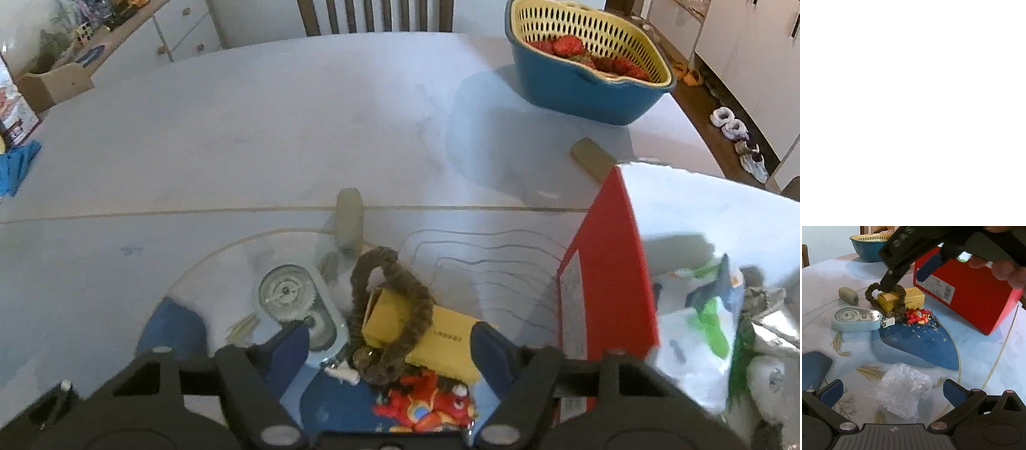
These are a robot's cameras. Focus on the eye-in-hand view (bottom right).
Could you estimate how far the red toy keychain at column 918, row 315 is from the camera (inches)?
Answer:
Close to 9 inches.
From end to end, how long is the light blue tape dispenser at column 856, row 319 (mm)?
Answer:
Looks like 96 millimeters.
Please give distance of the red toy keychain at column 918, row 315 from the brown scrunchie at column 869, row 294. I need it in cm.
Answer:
Around 9 centimeters, point to point.
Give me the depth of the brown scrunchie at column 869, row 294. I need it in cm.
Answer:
25 centimeters, roughly.
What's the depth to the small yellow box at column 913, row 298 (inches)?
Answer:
That's 10 inches.
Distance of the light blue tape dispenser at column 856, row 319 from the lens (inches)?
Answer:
It's about 8 inches away.
